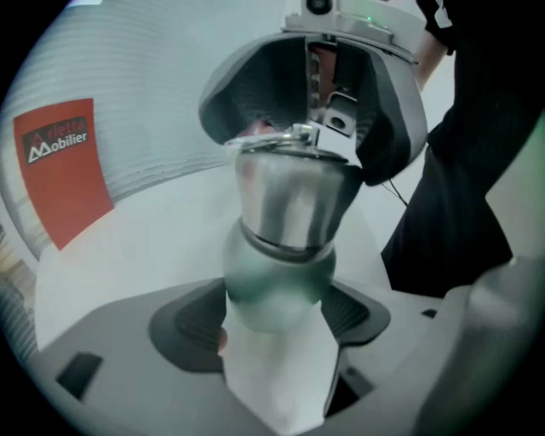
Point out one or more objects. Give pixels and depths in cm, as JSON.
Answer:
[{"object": "travel cup", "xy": [289, 204], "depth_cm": 4.4}]

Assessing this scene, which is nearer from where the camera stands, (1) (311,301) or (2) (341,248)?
(1) (311,301)

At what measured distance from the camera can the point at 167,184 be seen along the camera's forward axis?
1.090ft

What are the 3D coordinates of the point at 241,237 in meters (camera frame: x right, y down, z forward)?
(-0.015, 0.009, 0.058)

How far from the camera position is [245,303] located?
6.7 centimetres

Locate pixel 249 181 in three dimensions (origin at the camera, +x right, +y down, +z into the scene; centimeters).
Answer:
(-0.9, -1.3, 4.7)

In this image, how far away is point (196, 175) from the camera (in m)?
0.423

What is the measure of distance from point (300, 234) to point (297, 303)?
0.041 m

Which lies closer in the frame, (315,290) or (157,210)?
(315,290)

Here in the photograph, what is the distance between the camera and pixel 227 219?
25.6cm

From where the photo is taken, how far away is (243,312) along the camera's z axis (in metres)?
0.074

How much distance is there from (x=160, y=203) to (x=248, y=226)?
325 mm

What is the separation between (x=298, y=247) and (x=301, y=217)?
0.046 feet

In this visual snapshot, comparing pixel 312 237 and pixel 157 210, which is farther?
pixel 157 210

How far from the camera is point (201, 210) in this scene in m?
0.261

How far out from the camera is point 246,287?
0.060 meters

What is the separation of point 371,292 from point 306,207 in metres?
0.062

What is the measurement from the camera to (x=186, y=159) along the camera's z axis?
1.328 feet
